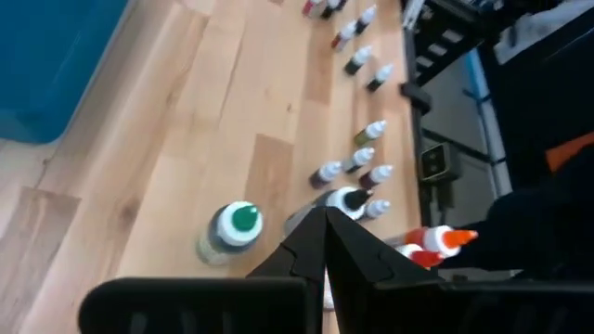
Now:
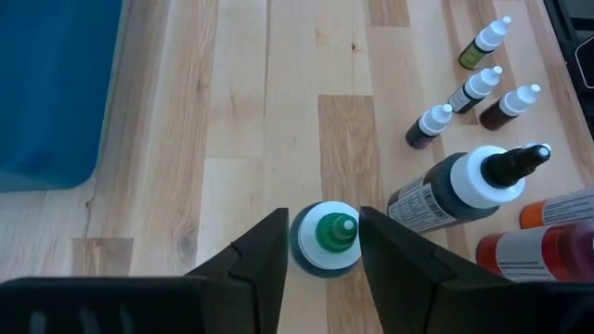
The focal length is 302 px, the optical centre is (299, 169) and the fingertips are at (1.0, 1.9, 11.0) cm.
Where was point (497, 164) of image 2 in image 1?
[350, 197]
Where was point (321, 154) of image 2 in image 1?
[249, 174]
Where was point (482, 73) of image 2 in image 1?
[363, 150]
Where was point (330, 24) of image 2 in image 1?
[277, 87]
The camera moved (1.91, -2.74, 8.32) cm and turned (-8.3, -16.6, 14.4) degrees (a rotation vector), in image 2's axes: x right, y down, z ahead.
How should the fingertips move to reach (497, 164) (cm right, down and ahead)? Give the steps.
Match in image 1: (350, 197)
Lens distortion: small
Without the rotation = (350, 197) rotated by (8.3, 16.6, -14.4) degrees = (447, 127)
Disparity in x = 447 - 497 = -50 px
Pixels from centre = 447 - 299 = 148 px
Depth = (focal length * move right - pixels from centre * move ahead) / disparity = (302 * 1.91 - 148 * 8.32) / (-50) = (576.82 - 1231.36) / (-50) = -654.54 / (-50) = 13.1 cm
Right of the camera = (x - centre x) * depth / focal length = (497 - 299) * 13.1 / 302 = 8.6 cm
Down from the camera = (y - centre y) * depth / focal length = (164 - 169) * 13.1 / 302 = -0.2 cm
From the fingertips = (right, down, depth) - fingertips = (8.6, -0.2, 13.1) - (1.0, 1.9, 11.0) = (7.6, -2.1, 2.1) cm
Would the fingertips close on that exact spot? no
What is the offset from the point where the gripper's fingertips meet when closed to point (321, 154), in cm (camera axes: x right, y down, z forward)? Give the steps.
Match in image 1: (249, 174)
Lens distortion: small
Without the rotation = (249, 174) rotated by (8.3, 16.6, -14.4) degrees = (334, 132)
Disparity in y = 132 - 154 = -22 px
Pixels from centre = 132 - 169 = -37 px
Depth = (focal length * move down - pixels from centre * move ahead) / disparity = (302 * (-2.74) - (-37) * 8.32) / (-22) = (-827.48 - (-307.84)) / (-22) = -519.64 / (-22) = 23.6 cm
Right of the camera = (x - centre x) * depth / focal length = (321 - 299) * 23.6 / 302 = 1.7 cm
Down from the camera = (y - centre y) * depth / focal length = (154 - 169) * 23.6 / 302 = -1.2 cm
From the fingertips = (right, down, depth) - fingertips = (1.7, -1.2, 23.6) - (1.0, 1.9, 11.0) = (0.7, -3.1, 12.6) cm
Would the fingertips close on that exact spot? no
